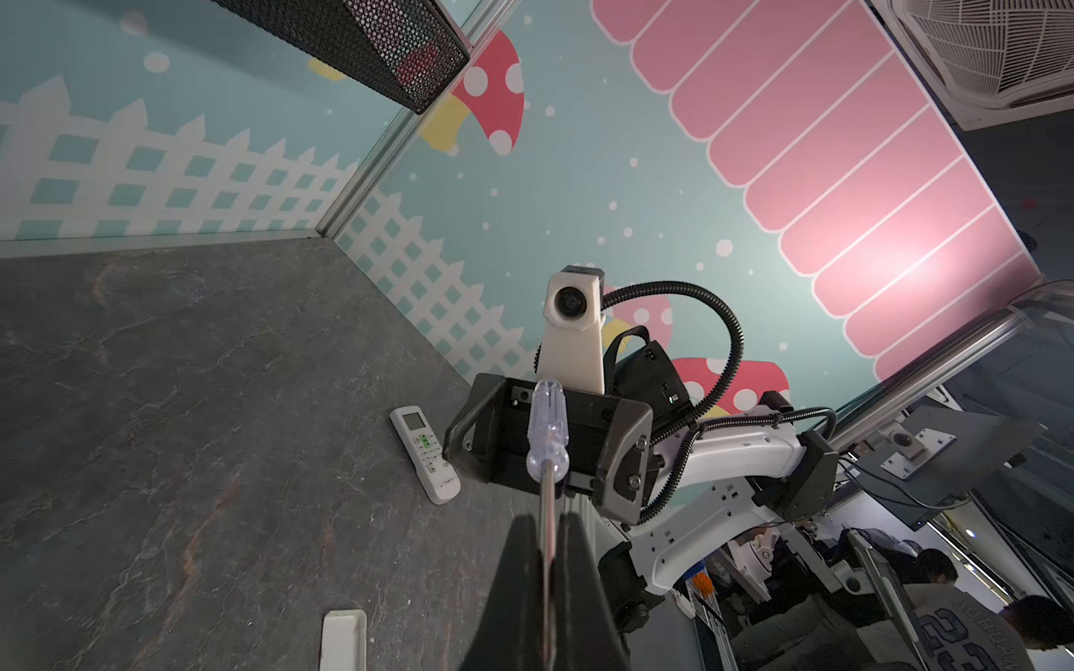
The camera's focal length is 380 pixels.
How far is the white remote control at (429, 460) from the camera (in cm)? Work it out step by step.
True size ≈ 14.7 cm
Edge pixels: (402, 407), (449, 500)
Size in pixels = √((449 − 402)² + (500 − 407)²) = 104 px
Depth = focal length × true size ÷ size in pixels = 380 × 14.7 ÷ 104 = 53.7 cm
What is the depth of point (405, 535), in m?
0.46
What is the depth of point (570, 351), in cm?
25.4
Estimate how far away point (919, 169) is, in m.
0.65
